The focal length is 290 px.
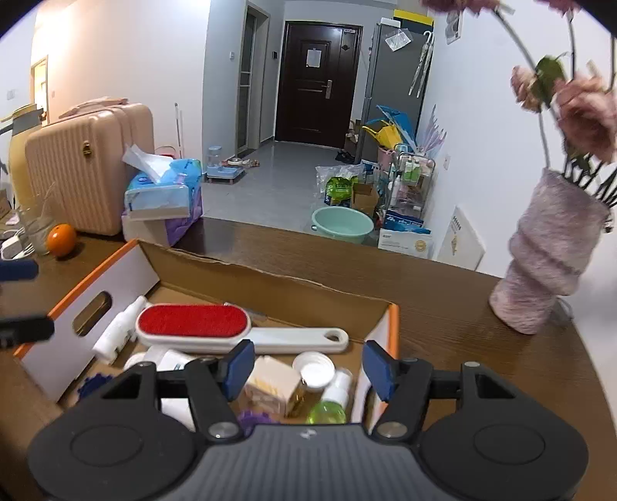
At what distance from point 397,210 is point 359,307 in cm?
171.1

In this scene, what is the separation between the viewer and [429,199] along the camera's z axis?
170.4cm

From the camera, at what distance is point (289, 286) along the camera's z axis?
0.29m

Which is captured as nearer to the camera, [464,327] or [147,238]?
[464,327]

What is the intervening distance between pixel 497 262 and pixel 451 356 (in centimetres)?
67.0

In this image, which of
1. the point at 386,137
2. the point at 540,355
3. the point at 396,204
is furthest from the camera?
the point at 386,137

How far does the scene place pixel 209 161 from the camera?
263.0 cm

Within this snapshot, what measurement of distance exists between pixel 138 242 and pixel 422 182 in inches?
68.93

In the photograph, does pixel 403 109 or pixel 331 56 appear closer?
pixel 403 109

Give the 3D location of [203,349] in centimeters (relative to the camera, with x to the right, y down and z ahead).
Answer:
(-10.6, 7.1, 26.9)

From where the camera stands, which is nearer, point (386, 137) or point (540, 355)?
point (540, 355)

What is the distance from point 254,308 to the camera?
1.051 ft

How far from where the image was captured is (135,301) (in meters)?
0.30

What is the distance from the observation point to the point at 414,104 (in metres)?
2.20

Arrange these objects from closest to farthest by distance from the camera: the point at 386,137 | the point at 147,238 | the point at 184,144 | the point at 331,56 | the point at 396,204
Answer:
the point at 147,238 → the point at 396,204 → the point at 386,137 → the point at 184,144 → the point at 331,56

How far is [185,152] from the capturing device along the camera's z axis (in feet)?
7.87

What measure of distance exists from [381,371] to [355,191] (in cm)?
222.3

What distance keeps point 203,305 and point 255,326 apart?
0.06 metres

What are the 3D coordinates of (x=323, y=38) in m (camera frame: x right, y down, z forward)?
(0.203, -3.552, 3.136)

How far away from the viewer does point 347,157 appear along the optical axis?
3.55 m

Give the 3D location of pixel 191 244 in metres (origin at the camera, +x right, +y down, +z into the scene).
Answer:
(-0.197, -0.058, 0.449)

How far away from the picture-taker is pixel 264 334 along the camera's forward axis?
11.44 inches

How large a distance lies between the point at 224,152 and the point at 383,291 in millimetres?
3083
